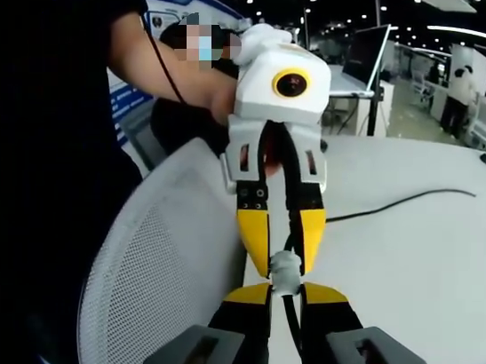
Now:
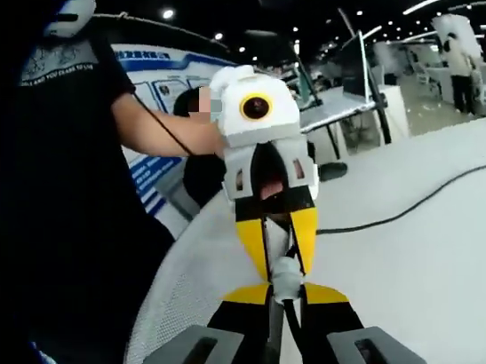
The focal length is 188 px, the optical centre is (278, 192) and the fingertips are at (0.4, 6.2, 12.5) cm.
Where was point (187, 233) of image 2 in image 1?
[151, 181]
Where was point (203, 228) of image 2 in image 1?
[170, 179]
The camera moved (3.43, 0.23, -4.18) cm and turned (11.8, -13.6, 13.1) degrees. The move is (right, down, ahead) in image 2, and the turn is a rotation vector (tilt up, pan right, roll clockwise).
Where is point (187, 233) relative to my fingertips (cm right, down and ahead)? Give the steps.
In image 1: (151, 181)
Lens distortion: too large to triangulate
Depth ≈ 27.3 cm
Right of the camera ≈ -14.7 cm
Down from the camera ≈ 6.6 cm
Offset = (right, down, depth) - fingertips = (-14.7, 6.6, 27.3) - (0.4, 6.2, 12.5) = (-15.1, 0.4, 14.8) cm
Between the fingers? no
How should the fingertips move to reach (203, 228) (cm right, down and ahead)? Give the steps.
In image 1: (170, 179)
Lens distortion: too large to triangulate
Depth ≈ 29.8 cm
Right of the camera ≈ -12.8 cm
Down from the camera ≈ 6.1 cm
Offset = (right, down, depth) - fingertips = (-12.8, 6.1, 29.8) - (0.4, 6.2, 12.5) = (-13.2, -0.1, 17.3) cm
Between the fingers? no
